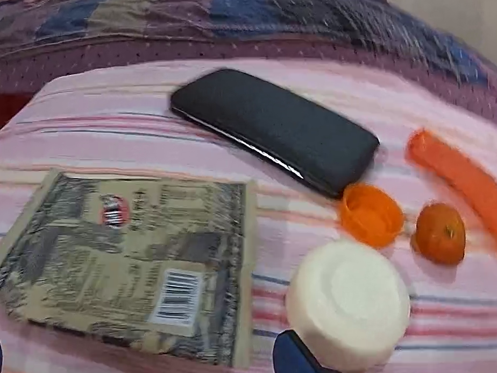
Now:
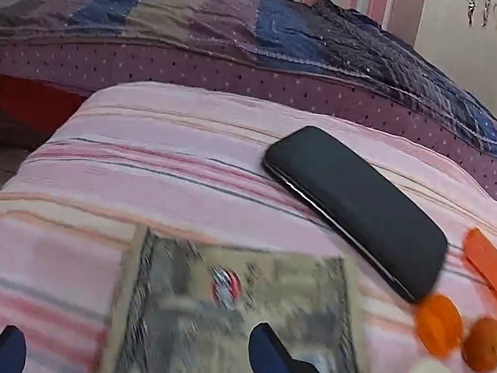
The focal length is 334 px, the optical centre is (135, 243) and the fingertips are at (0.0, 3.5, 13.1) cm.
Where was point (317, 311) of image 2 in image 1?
[203, 230]
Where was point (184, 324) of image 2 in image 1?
[64, 238]
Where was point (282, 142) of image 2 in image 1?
[188, 86]
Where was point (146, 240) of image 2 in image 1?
[56, 180]
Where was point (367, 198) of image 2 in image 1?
[275, 115]
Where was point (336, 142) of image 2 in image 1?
[250, 77]
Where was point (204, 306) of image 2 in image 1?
[88, 225]
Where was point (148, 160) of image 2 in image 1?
[69, 124]
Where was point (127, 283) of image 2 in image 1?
[29, 210]
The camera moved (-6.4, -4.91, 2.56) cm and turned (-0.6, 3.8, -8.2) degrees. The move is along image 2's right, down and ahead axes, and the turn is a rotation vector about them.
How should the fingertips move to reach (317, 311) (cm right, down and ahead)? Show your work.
Same point in image 1: (203, 230)
Lens distortion: too large to triangulate
Estimated depth ≈ 13.7 cm
Right of the camera ≈ 8.5 cm
Down from the camera ≈ 3.2 cm
From the fingertips = (right, down, depth) - fingertips = (8.5, 3.2, 13.7) - (0.0, 3.5, 13.1) = (8.5, -0.3, 0.6) cm
Would the fingertips close on that exact spot? no
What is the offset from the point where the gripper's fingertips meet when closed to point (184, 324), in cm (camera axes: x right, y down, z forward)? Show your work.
Same point in image 1: (64, 238)
Lens distortion: small
Corrected for the turn = (64, 238) rotated by (0.6, -3.8, 8.2) degrees = (42, 223)
Parallax in x = 42 - 184 = -142 px
Pixels from centre = 42 - 135 = -93 px
Depth = (focal length * move right - pixels from centre * move ahead) / parallax = (334 * (-6.4) - (-93) * 2.56) / (-142) = (-2137.6 - (-238.08)) / (-142) = -1899.52 / (-142) = 13.4 cm
Right of the camera ≈ 2.0 cm
Down from the camera ≈ 3.4 cm
From the fingertips = (right, down, depth) - fingertips = (2.0, 3.4, 13.4) - (0.0, 3.5, 13.1) = (2.0, -0.1, 0.3) cm
Would the fingertips close on that exact spot? maybe
